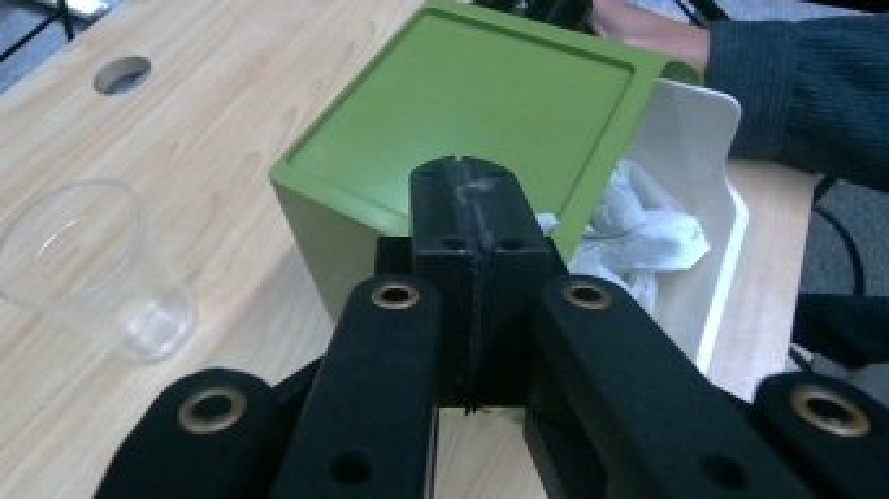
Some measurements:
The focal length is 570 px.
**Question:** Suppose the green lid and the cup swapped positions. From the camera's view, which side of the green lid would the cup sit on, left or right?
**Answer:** right

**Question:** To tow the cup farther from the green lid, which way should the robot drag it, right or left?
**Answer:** left

